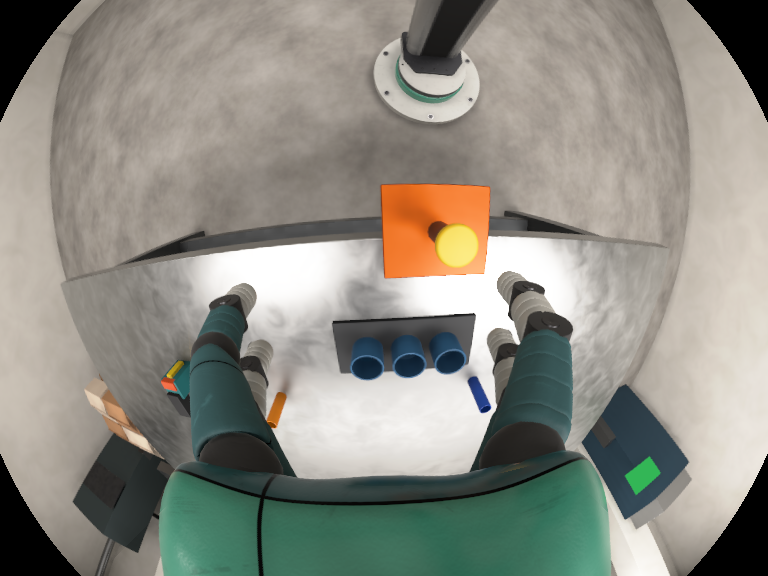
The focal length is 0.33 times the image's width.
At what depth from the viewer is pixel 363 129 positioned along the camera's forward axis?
0.95m

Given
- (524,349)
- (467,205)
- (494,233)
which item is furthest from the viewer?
(494,233)

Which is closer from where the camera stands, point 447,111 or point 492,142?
point 447,111

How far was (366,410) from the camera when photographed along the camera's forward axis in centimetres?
45.5

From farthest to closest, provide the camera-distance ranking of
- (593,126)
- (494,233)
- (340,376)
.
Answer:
1. (593,126)
2. (340,376)
3. (494,233)

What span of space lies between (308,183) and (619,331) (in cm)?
124.8

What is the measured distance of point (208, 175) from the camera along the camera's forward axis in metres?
0.97

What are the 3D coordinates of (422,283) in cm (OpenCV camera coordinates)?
(5.5, -0.6, 35.4)

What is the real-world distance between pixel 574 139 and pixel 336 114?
1267 millimetres

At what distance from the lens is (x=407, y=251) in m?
0.31

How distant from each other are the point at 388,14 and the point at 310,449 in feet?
5.69

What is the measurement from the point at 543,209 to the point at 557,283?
3.297 feet

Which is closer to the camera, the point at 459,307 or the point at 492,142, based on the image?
the point at 459,307

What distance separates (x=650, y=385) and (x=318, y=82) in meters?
4.03

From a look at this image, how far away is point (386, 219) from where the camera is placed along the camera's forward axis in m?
0.30

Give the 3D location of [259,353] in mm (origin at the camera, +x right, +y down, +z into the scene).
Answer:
(-70, 37, 126)

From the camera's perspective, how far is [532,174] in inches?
40.66

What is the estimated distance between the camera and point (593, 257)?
1.136 ft

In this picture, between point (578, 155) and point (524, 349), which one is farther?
point (578, 155)

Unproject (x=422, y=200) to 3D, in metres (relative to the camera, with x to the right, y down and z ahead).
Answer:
(0.046, -0.105, 0.288)

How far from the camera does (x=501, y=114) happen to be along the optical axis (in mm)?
917

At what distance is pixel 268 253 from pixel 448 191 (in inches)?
10.03

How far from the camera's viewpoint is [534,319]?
7.6 centimetres
